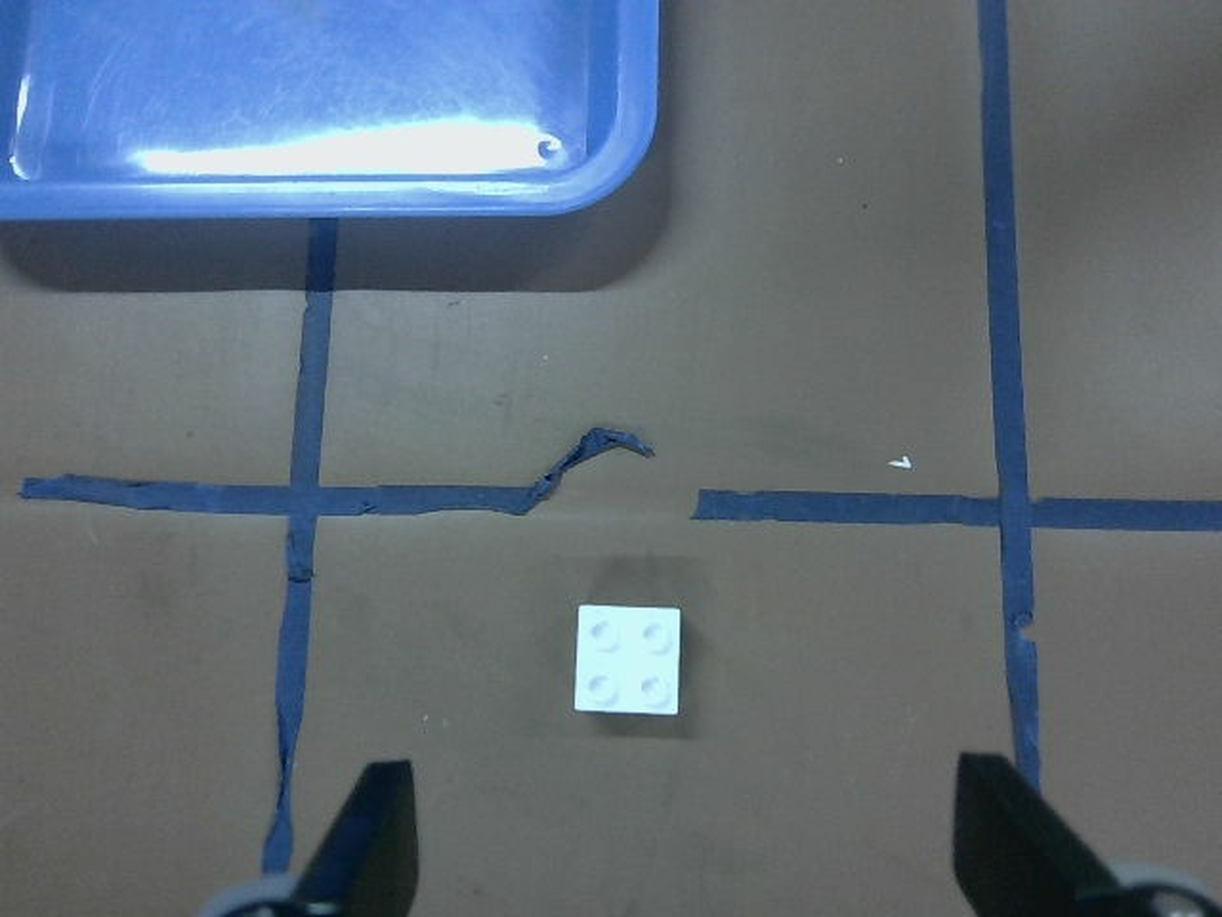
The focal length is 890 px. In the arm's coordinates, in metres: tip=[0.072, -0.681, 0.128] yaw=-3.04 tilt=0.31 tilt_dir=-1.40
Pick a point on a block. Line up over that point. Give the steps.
Block: at (625, 640)
Going straight down, the gripper lands at: (665, 719)
Offset right in the picture ≈ -0.012 m
Offset up in the picture ≈ 0.023 m
Picture right, in the arm's axes = (cos(yaw), sin(yaw)) = (cos(-3.04), sin(-3.04)) = (-0.995, -0.101)
Picture up, in the arm's axes = (-sin(yaw), cos(yaw)) = (0.101, -0.995)
Move = offset right × picture right + offset up × picture up = -0.012 × (-0.995, -0.101) + 0.023 × (0.101, -0.995) = (0.014, -0.022) m
Goal = tip + move = (0.072, -0.681) + (0.014, -0.022) = (0.086, -0.703) m
Length of the move = √(0.014² + (-0.022)²) = 0.026 m
Lined up already (within 0.02 m)? 0.026 ≥ 0.02, so no
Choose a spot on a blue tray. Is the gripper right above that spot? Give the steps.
Blue tray: at (142, 106)
Going straight down, the gripper lands at: (665, 719)
Offset right in the picture ≈ -0.186 m
Offset up in the picture ≈ 0.222 m
Picture right, in the arm's axes = (cos(yaw), sin(yaw)) = (cos(-3.04), sin(-3.04)) = (-0.995, -0.101)
Picture up, in the arm's axes = (-sin(yaw), cos(yaw)) = (0.101, -0.995)
Move = offset right × picture right + offset up × picture up = -0.186 × (-0.995, -0.101) + 0.222 × (0.101, -0.995) = (0.207, -0.202) m
Goal = tip + move = (0.072, -0.681) + (0.207, -0.202) = (0.279, -0.883) m
Length of the move = √(0.207² + (-0.202)²) = 0.289 m
Lined up (within 0.02 m)? 0.289 ≥ 0.02, so no
